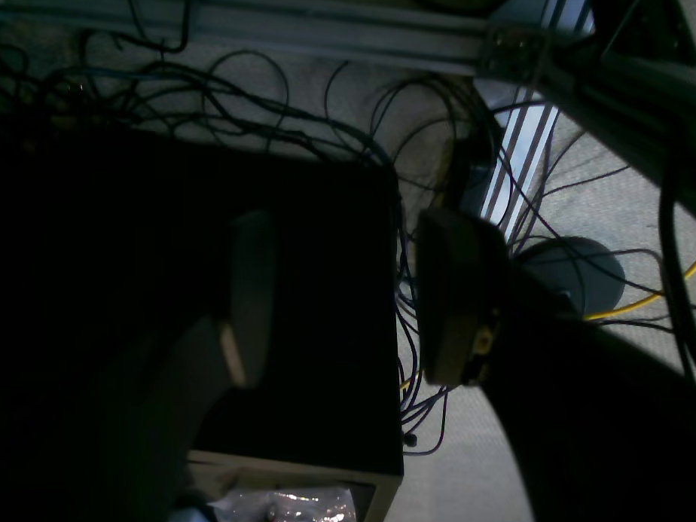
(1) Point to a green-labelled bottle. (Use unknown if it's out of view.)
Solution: unknown
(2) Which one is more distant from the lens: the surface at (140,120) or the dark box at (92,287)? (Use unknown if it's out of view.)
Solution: the surface at (140,120)
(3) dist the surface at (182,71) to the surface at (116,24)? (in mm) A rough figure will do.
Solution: 97mm
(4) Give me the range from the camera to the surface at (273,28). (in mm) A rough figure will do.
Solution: 538mm
